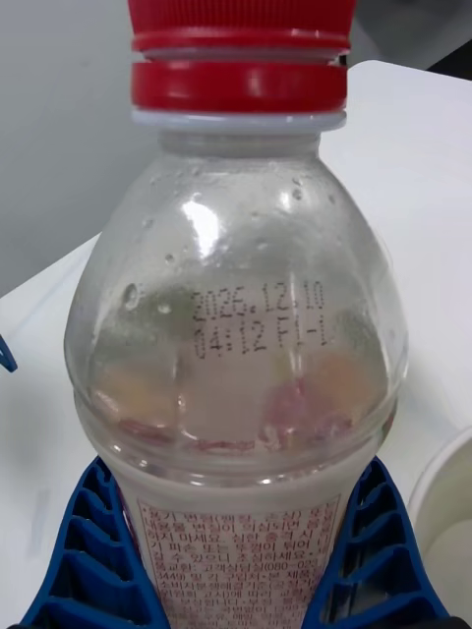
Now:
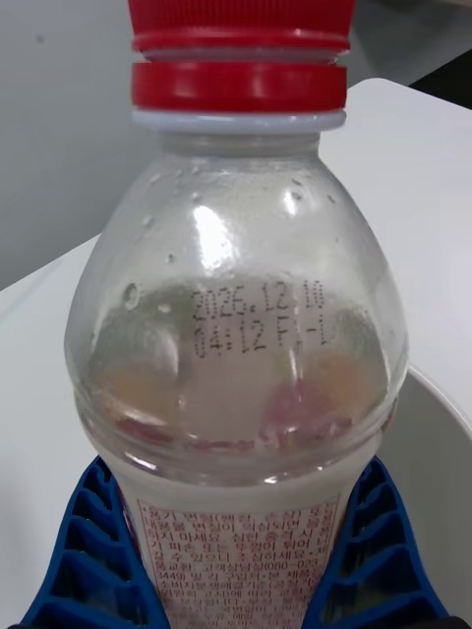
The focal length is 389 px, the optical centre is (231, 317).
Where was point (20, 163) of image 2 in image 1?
[70, 169]
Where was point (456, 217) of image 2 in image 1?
[431, 160]
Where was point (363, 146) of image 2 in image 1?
[356, 116]
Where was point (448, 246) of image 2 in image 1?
[423, 181]
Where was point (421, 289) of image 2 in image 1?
[399, 215]
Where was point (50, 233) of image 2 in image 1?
[97, 230]
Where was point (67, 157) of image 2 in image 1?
[109, 161]
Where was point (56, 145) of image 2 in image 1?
[100, 152]
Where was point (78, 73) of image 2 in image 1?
[116, 88]
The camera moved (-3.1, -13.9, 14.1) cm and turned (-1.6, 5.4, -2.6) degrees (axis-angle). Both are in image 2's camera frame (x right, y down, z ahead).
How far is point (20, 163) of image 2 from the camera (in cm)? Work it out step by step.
Match in image 1: (70, 169)
Lens distortion: small
Corrected for the turn = (70, 169) rotated by (1.6, -5.4, 2.6) degrees = (31, 141)
Parallax in y = 141 − 163 = -22 px
Pixels from centre = 141 − 317 = -176 px
Depth = (focal length × move down − pixels from centre × move ahead) ÷ parallax = (389 × (-13.9) − (-176) × 14.1) ÷ (-22) = (-5407.1 − (-2481.6)) ÷ (-22) = -2925.5 ÷ (-22) = 133.0 cm
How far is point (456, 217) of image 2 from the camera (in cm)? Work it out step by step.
Match in image 1: (431, 160)
Lens distortion: small
Corrected for the turn = (431, 160) rotated by (1.6, -5.4, 2.6) degrees = (395, 163)
Parallax in x = 395 − 456 = -61 px
Pixels from centre = 395 − 231 = 164 px
Depth = (focal length × move right − pixels from centre × move ahead) ÷ parallax = (389 × (-3.1) − 164 × 14.1) ÷ (-61) = (-1205.9 − 2312.4) ÷ (-61) = -3518.3 ÷ (-61) = 57.7 cm
